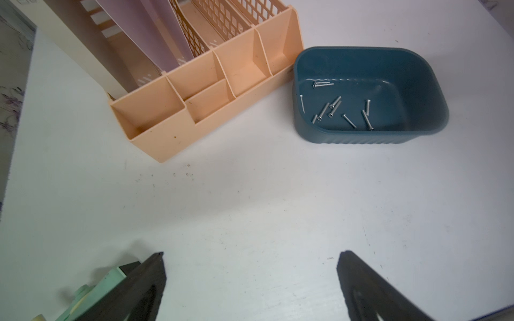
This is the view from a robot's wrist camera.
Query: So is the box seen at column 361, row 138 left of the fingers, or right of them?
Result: Right
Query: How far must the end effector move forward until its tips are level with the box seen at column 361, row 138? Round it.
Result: Approximately 22 cm
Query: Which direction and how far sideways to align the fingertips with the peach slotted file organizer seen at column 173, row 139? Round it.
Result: 12 cm to the left
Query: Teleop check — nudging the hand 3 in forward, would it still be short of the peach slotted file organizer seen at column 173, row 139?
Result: Yes
